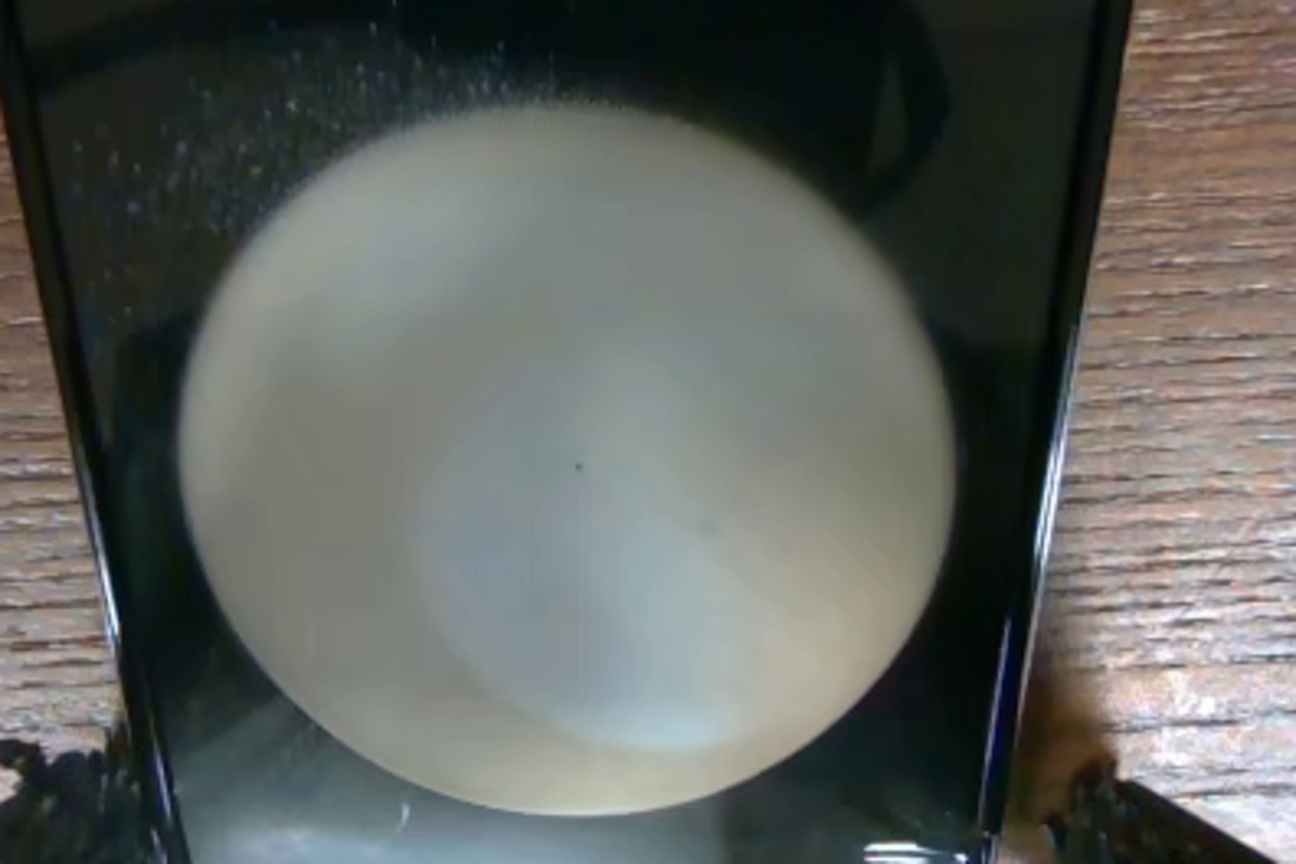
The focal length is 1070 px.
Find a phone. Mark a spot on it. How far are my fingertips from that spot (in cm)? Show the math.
Where the fingertips would meet: pixel (620, 830), depth ≈ 9.5 cm
Phone: pixel (865, 11), depth ≈ 7.1 cm
Ahead = object depth − fingertip depth = 7.1 − 9.5 = -2.4 cm
Right of the fingertips ≈ 1.7 cm
Down from the fingertips ≈ -6.4 cm
Straight-line distance = √(ahead² + right² + down²) = √((-2.4)² + 1.7² + (-6.4)²) = 7.0 cm
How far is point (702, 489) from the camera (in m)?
0.079
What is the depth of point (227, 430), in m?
0.079
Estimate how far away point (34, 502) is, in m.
0.089
